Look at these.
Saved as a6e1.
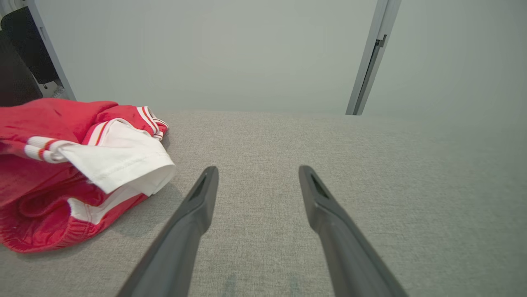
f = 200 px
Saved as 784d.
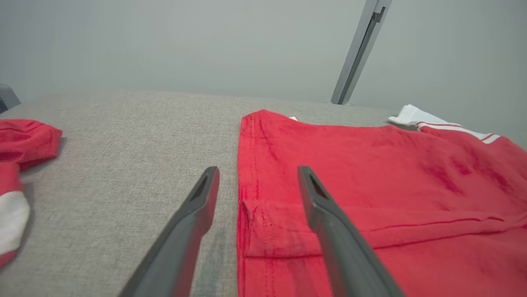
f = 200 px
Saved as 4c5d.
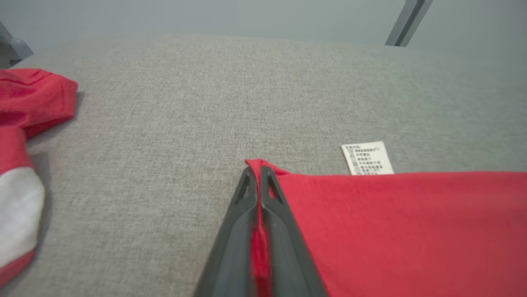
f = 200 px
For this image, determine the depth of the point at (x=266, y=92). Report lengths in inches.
6.4 inches
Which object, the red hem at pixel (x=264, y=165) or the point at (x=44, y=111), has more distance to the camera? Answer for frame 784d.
the point at (x=44, y=111)
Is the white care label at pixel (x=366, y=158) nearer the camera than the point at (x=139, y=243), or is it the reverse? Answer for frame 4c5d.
the point at (x=139, y=243)
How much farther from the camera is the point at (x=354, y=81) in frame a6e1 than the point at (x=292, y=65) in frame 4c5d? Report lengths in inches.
18.7 inches
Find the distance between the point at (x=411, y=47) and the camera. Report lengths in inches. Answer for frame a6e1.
24.1 inches
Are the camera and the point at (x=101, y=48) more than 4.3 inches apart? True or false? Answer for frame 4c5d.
true
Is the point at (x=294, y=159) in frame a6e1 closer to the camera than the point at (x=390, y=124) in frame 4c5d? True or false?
false
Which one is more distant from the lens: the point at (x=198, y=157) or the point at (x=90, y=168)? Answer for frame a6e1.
the point at (x=198, y=157)
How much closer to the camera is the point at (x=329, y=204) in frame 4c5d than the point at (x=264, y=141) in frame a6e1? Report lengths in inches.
8.4 inches
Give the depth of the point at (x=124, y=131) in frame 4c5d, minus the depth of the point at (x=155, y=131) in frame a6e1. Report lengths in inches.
-5.4 inches
